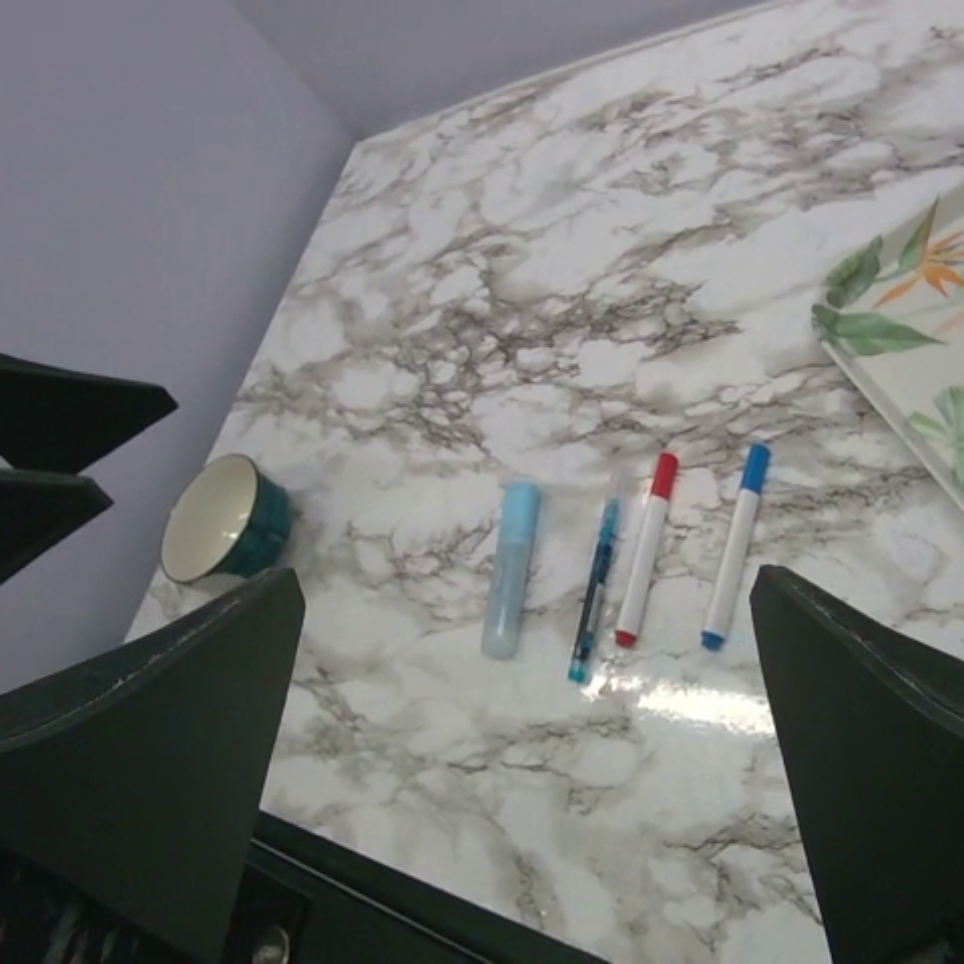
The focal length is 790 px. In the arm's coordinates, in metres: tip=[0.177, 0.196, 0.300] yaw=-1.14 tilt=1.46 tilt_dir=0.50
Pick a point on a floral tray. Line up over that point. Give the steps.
Floral tray: at (944, 316)
Spot straight below the gripper: (871, 819)
Error right in the picture ~ 0.099 m
Error up in the picture ~ 0.255 m
Picture right, in the arm's axes = (cos(yaw), sin(yaw)) = (cos(-1.14), sin(-1.14)) = (0.418, -0.909)
Picture up, in the arm's axes = (-sin(yaw), cos(yaw)) = (0.909, 0.418)
Move = error right * picture right + error up * picture up = 0.099 * (0.418, -0.909) + 0.255 * (0.909, 0.418) = (0.273, 0.017) m
New position = tip + move = (0.177, 0.196) + (0.273, 0.017) = (0.450, 0.213) m
Distance to move = sqrt(0.273**2 + 0.017**2) = 0.274 m
Lined up before the move (within 0.02 m)? 0.274 >= 0.02, so no
